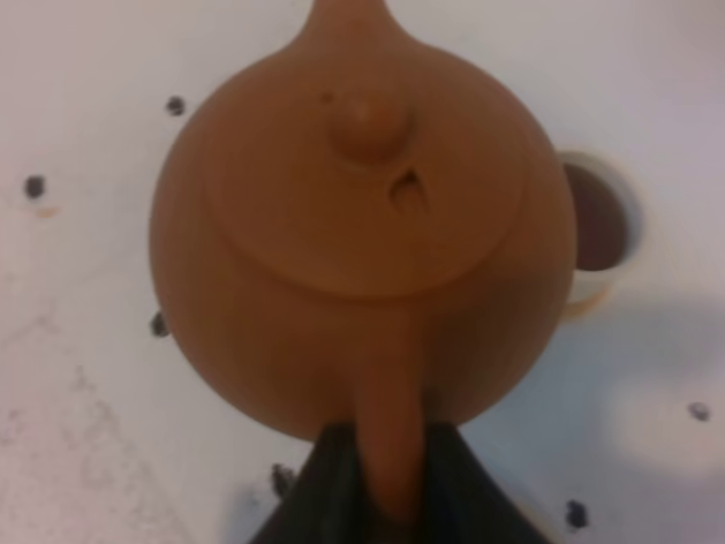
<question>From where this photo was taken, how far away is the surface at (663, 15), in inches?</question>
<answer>around 14.0 in</answer>
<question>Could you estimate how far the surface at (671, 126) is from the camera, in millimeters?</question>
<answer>around 333 mm</answer>
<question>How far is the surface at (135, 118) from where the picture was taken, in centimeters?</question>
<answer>around 28.5 cm</answer>
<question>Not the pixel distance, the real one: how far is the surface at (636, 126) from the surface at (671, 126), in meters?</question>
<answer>around 0.018 m</answer>
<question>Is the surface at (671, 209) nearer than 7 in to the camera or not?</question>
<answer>no</answer>
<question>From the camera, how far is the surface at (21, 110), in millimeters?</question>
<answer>around 277 mm</answer>
